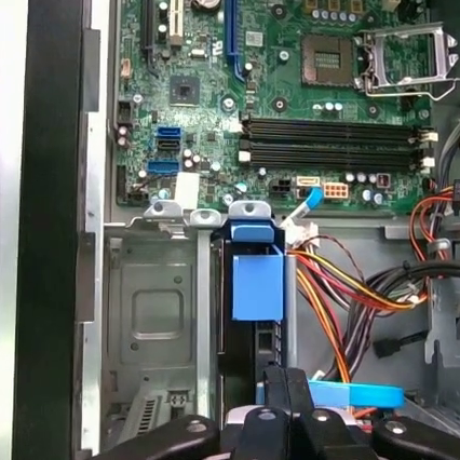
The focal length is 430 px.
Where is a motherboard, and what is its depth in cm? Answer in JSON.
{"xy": [253, 97], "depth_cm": 32.4}
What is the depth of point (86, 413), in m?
0.149
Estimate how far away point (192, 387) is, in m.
0.313
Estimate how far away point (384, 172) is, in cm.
33.4
